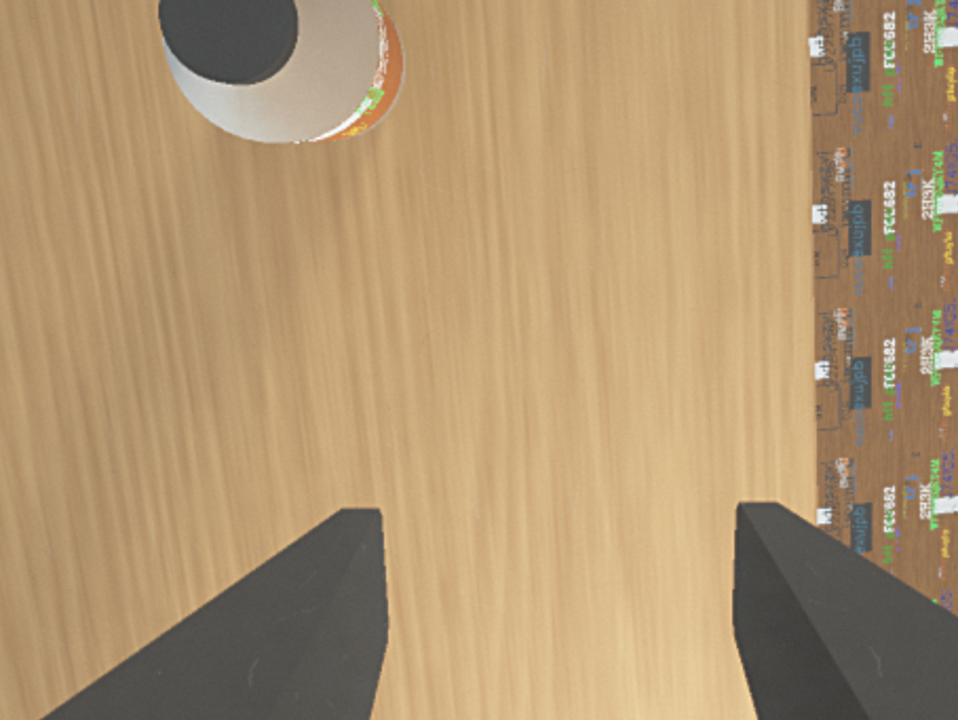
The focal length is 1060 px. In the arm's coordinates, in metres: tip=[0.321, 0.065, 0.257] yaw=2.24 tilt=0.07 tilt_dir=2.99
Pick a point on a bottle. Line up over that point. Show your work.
Bottle: pixel (311, 74)
Where the gripper would land: (509, 255)
Gap right in the image ≈ -0.053 m
Gap up in the image ≈ 0.064 m
Image right, in the arm's axes = (cos(yaw), sin(yaw)) = (cos(2.24), sin(2.24)) = (-0.620, 0.784)
Image up, in the arm's axes = (-sin(yaw), cos(yaw)) = (-0.784, -0.620)
Move = gap right × image right + gap up × image up = -0.053 × (-0.620, 0.784) + 0.064 × (-0.784, -0.620) = (-0.017, -0.081) m
New position = tip + move = (0.321, 0.065) + (-0.017, -0.081) = (0.304, -0.016) m
Length of the move = √((-0.017)² + (-0.081)²) = 0.083 m
Lined up already (within 0.02 m)? 0.083 ≥ 0.02, so no
